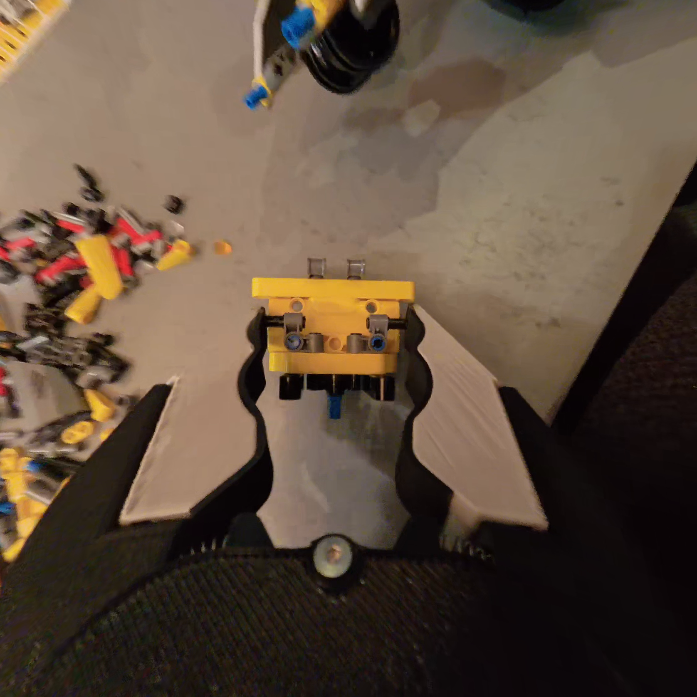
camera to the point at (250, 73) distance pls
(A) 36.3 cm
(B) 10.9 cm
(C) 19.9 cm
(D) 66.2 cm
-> C
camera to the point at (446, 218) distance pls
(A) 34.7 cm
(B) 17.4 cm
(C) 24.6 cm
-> B
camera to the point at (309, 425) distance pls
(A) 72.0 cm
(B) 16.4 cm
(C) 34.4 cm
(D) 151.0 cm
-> B
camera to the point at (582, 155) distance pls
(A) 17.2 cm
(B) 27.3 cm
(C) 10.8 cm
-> A
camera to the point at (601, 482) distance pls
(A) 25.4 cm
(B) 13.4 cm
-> B
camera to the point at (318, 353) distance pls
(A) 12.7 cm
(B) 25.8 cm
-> A
